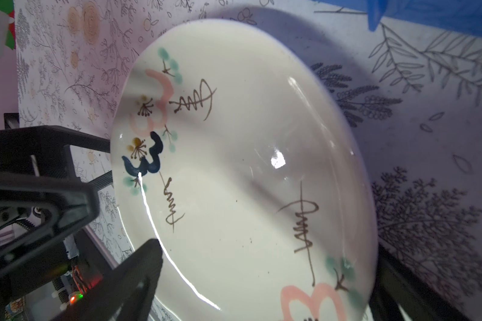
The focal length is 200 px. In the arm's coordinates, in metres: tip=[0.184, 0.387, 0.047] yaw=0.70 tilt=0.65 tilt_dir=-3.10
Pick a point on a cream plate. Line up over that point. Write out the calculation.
Cream plate: at (240, 174)
Where the gripper would land: (281, 225)
Offset right in the image ≈ -0.028 m
Offset up in the image ≈ 0.025 m
Image right, in the arm's axes = (cos(yaw), sin(yaw)) = (cos(0.70), sin(0.70)) = (0.765, 0.644)
Image up, in the arm's axes = (-sin(yaw), cos(yaw)) = (-0.644, 0.765)
Move = offset right × image right + offset up × image up = -0.028 × (0.765, 0.644) + 0.025 × (-0.644, 0.765) = (-0.038, 0.001) m
New position = tip + move = (0.184, 0.387) + (-0.038, 0.001) = (0.146, 0.388) m
Distance to move = √((-0.038)² + 0.001²) = 0.038 m
Lined up to begin with (within 0.02 m)? 0.038 ≥ 0.02, so no
